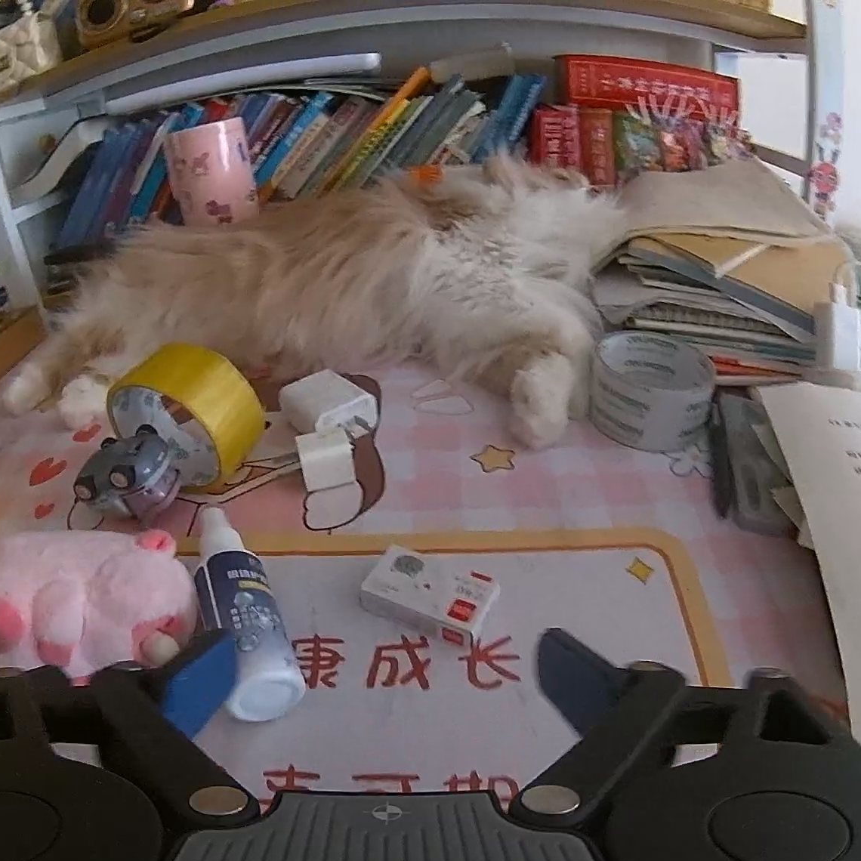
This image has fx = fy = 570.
1. Let me know the length of the box at (410,587).
0.055 metres
2. what is distance between the bottle at (238,601) and the pink plush pig at (74,601)
0.067 metres
3. Need the closer of the pink plush pig at (74,601) and the box at (410,587) to the camera.
the pink plush pig
4. What's the distance from my viewpoint to the bottle at (238,601)?
0.222 metres
